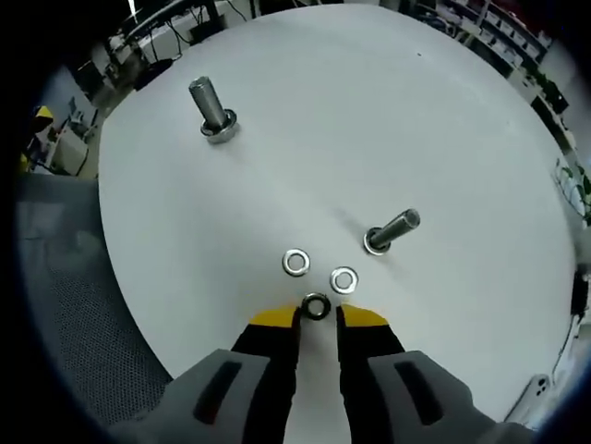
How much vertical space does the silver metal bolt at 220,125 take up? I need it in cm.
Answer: It stands 6.6 centimetres high.
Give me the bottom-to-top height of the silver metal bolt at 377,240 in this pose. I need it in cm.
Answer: I'd say 6.3 centimetres.
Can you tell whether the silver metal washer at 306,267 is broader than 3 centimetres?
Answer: no
